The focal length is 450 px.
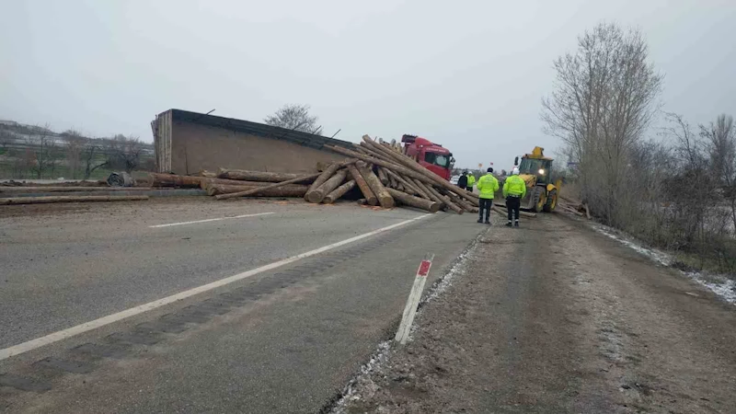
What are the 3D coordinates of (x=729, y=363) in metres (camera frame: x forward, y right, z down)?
(4.18, 3.38, 1.47)

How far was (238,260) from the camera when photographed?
21.2 feet

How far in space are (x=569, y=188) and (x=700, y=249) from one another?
62.5ft

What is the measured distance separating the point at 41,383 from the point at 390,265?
4731mm

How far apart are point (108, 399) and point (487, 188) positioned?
41.3ft

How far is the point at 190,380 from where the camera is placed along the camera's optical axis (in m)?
2.99

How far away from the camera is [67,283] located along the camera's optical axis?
482 centimetres

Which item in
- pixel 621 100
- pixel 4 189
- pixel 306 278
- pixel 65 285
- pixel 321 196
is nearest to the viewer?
pixel 65 285

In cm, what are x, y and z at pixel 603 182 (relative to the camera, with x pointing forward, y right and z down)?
(1811, 957, -99)

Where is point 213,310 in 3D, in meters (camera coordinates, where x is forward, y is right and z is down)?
(4.31, -1.49, 1.00)

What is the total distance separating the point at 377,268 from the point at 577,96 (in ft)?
75.9

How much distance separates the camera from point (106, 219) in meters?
9.57

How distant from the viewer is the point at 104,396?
8.95 feet

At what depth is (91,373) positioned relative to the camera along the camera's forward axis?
297 cm

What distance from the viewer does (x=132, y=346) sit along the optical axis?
3428mm

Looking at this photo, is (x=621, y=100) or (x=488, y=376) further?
(x=621, y=100)

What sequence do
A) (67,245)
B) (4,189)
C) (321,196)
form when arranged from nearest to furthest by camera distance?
(67,245) → (4,189) → (321,196)

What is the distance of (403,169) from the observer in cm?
1905

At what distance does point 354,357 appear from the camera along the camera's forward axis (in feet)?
11.6

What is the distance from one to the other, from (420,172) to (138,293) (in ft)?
51.3

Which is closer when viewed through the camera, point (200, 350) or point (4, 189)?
point (200, 350)

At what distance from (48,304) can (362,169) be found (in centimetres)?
1514
